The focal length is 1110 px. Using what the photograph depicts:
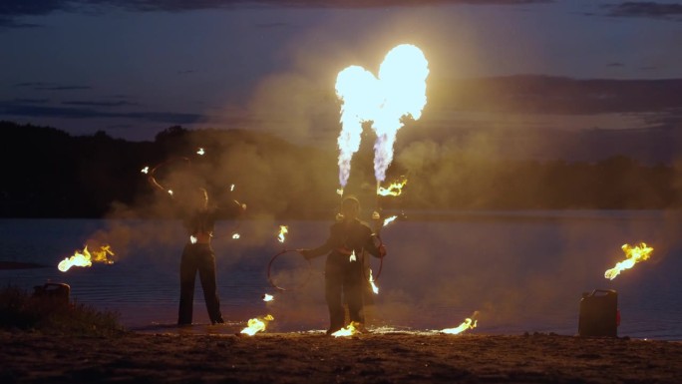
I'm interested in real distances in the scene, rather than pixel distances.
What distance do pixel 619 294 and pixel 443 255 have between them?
653 inches

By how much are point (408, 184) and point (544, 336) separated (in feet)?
20.2

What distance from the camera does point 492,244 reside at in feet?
174

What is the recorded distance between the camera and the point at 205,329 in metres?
15.0

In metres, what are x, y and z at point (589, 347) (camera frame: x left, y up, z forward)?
(-2.66, -1.67, 11.86)

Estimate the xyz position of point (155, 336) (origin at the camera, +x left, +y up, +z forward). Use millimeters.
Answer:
(2002, -1557, 11930)

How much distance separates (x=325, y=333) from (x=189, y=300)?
9.95ft

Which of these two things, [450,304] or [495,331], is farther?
[450,304]

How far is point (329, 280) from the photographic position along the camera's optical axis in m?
13.3

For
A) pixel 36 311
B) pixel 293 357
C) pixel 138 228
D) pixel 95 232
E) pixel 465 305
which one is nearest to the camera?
pixel 293 357

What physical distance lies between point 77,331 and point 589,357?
558cm

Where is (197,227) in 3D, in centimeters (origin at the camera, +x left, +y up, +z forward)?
(200, -50, 1551)

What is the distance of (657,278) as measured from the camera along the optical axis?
103 ft

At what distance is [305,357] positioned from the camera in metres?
10.4

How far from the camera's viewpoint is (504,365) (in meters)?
10.3

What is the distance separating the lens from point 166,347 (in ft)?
35.5

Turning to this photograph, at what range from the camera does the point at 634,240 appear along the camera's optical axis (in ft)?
189

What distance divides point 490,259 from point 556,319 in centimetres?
2074

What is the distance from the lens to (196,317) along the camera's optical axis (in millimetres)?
17375

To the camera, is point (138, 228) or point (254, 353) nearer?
point (254, 353)

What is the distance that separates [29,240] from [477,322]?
3648 centimetres

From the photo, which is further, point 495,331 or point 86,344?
point 495,331

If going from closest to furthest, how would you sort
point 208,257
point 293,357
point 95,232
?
point 293,357
point 208,257
point 95,232
